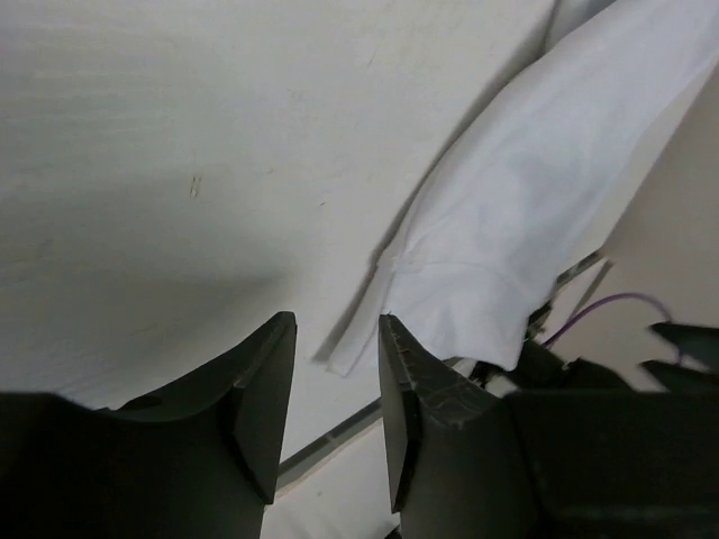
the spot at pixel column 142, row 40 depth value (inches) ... 3.7
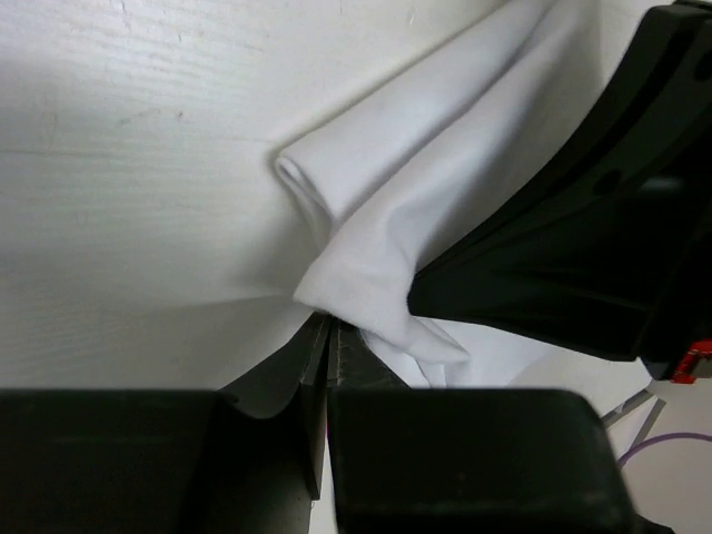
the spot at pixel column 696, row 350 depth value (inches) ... 5.1
